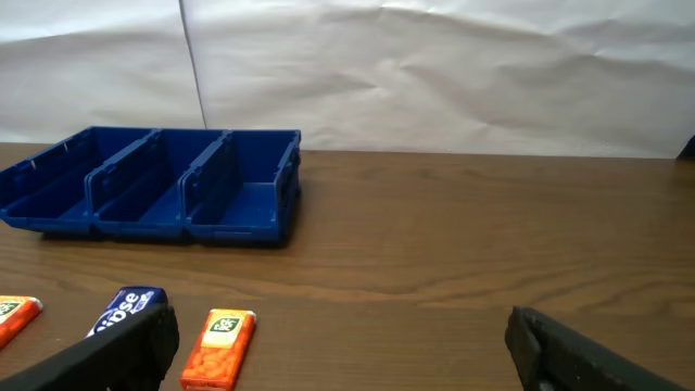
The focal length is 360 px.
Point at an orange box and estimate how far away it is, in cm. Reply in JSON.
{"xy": [215, 358], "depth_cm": 25.4}
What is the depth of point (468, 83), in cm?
54.5
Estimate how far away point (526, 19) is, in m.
0.50
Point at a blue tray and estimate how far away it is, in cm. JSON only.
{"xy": [124, 183], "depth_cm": 40.6}
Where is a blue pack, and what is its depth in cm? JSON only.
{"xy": [136, 298], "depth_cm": 29.4}
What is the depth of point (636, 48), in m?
0.51
